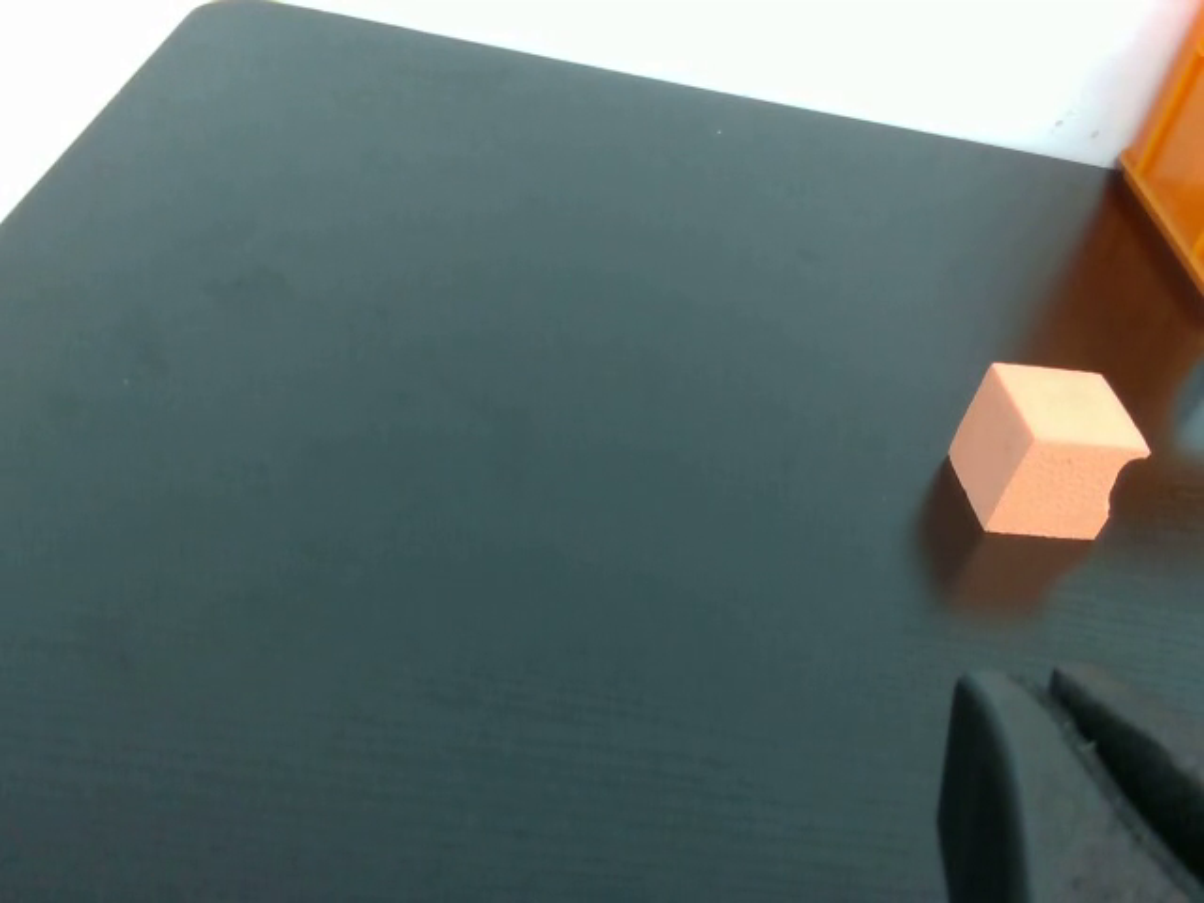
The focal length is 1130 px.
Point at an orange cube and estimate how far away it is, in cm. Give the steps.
Pixel: (1046, 454)
Opposite edges: (951, 444), (1131, 460)
Size in pixels = √((1131 - 951)² + (460 - 444)²) = 181 px
Actual size ≈ 5.2 cm
Distance from the camera = focal length × actual size / size in pixels = 1130 × 5.2 / 181 = 32.5 cm
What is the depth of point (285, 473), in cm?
31.1
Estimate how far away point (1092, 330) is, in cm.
44.7
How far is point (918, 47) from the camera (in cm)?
56.0
